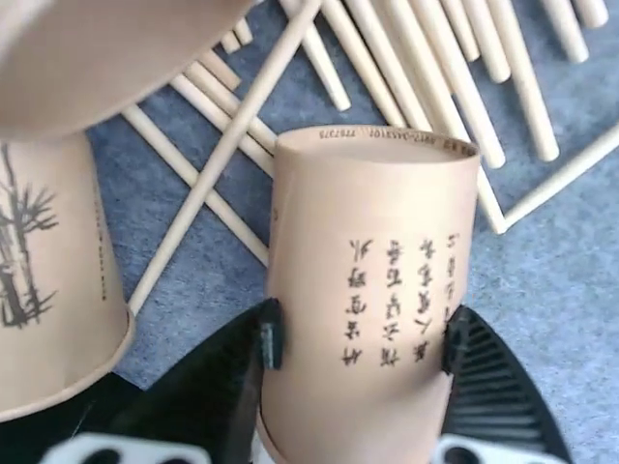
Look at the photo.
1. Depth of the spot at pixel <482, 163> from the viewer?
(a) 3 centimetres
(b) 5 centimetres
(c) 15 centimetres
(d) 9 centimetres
(c)
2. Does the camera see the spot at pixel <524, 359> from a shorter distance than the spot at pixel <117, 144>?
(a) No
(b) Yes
(a)
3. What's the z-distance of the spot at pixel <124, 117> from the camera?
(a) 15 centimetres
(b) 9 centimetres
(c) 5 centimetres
(a)
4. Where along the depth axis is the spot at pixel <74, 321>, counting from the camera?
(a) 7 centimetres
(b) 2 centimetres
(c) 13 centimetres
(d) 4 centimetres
(c)
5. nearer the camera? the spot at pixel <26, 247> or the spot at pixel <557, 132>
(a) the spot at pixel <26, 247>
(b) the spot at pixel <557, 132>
(a)
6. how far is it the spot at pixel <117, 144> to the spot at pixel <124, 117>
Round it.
1 centimetre
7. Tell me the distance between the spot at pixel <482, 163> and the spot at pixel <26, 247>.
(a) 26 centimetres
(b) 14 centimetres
(b)
